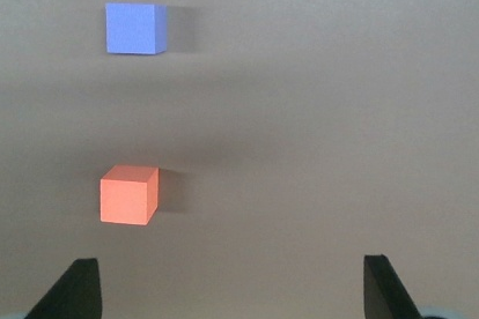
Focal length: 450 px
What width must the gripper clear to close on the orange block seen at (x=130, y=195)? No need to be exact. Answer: 82 millimetres or so.
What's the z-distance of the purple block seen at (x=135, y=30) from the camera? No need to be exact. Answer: About 537 millimetres from the camera.
